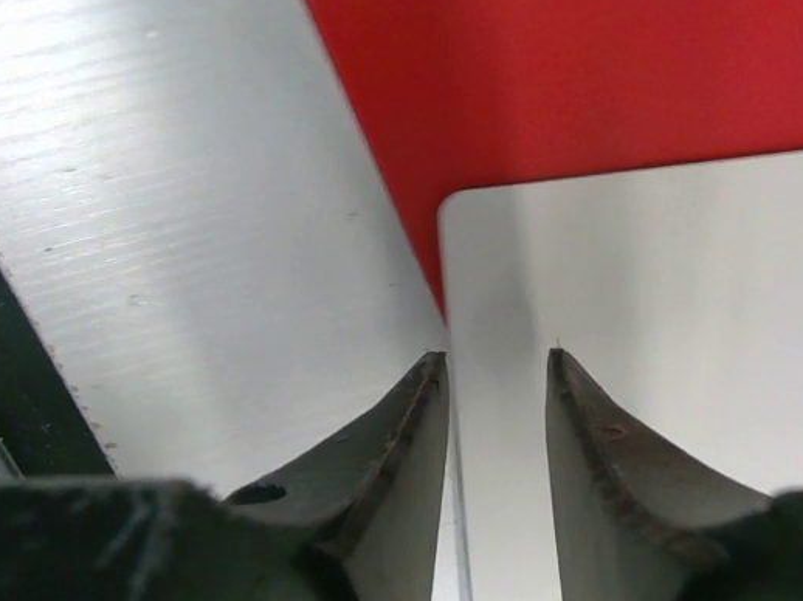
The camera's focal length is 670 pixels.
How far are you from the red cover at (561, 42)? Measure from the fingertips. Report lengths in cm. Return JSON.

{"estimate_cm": 7.5}

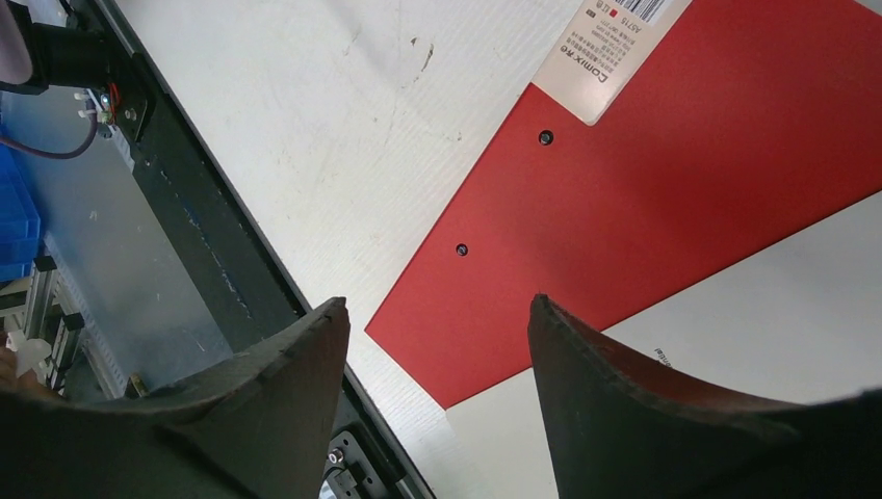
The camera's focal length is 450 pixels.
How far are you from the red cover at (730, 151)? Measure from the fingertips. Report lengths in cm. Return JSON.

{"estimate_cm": 15.4}

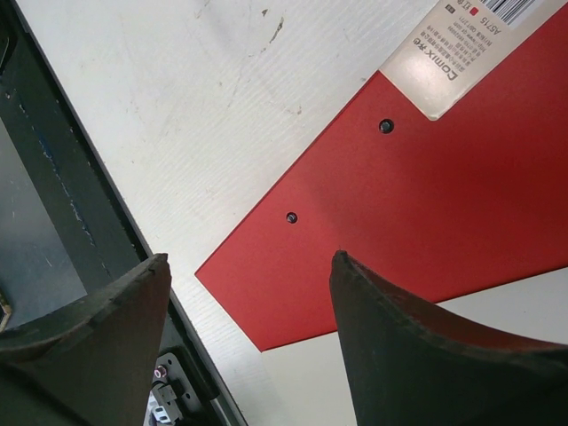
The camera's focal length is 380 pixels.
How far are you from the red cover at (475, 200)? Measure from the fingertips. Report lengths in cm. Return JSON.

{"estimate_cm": 13.0}

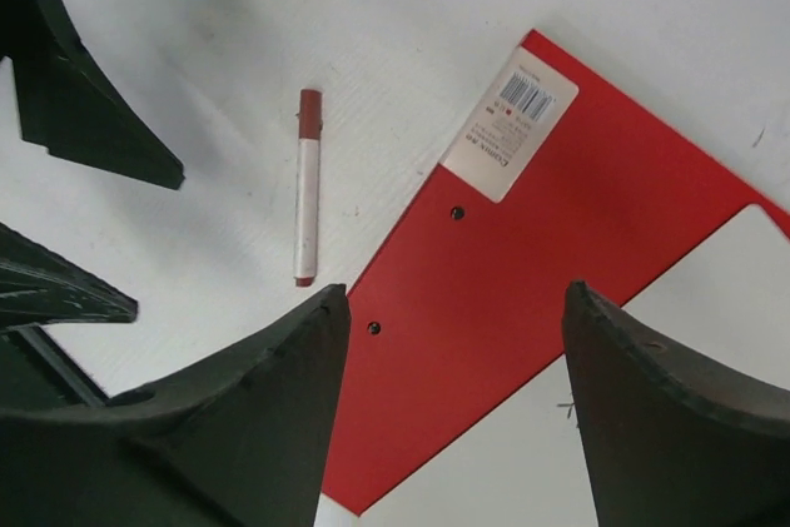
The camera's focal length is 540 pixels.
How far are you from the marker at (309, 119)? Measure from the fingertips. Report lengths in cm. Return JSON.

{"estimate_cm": 22.3}

